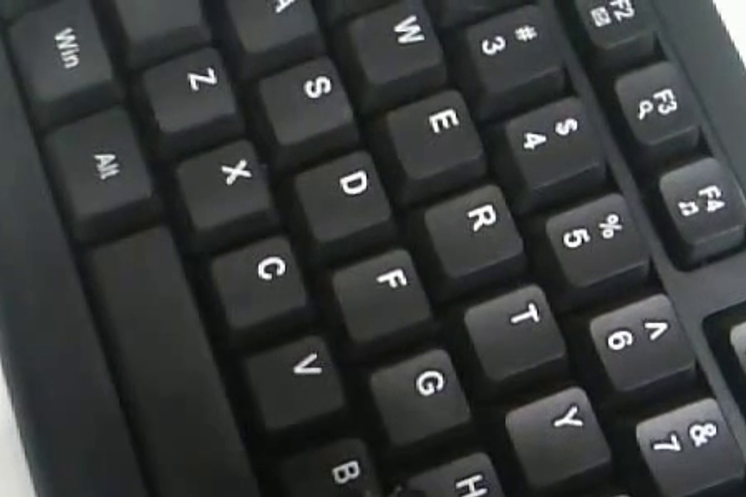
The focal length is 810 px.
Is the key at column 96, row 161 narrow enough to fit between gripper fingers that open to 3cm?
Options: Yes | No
Yes
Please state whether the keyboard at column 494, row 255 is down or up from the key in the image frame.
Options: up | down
down
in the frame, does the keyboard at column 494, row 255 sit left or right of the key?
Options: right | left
right
